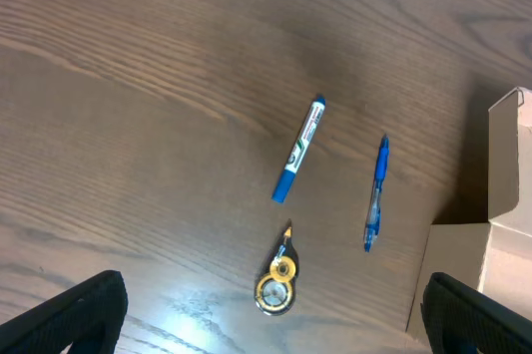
610 mm forward along the gripper axis — would that still leave it short of the blue cap located at [283, 184]?
no
How far are the gripper fingertips from the box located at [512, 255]? Answer in millimeters. No need to be exact. Number only.
433
From the fingertips, how far forward (along the gripper axis) is the blue pen located at [372, 225]? Answer in millimeters. No need to be exact. Number only.
253
